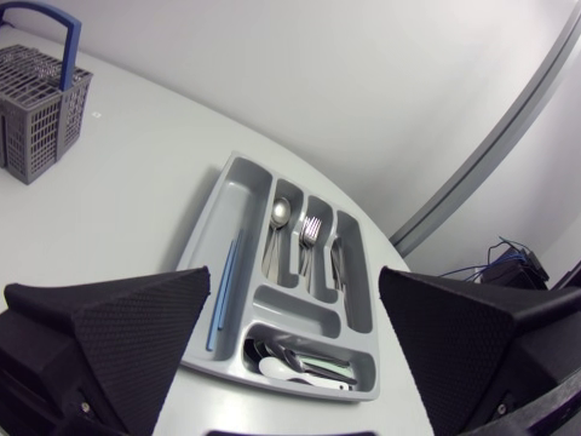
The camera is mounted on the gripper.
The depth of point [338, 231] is 56.0cm.
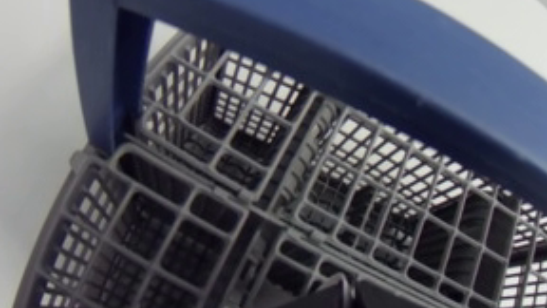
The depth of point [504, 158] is 4.8cm.
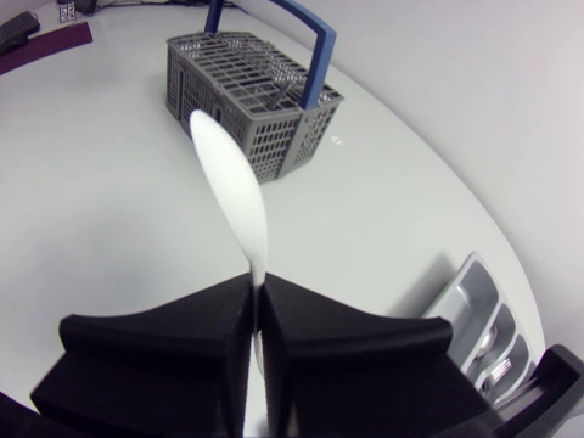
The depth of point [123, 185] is 29.0cm.
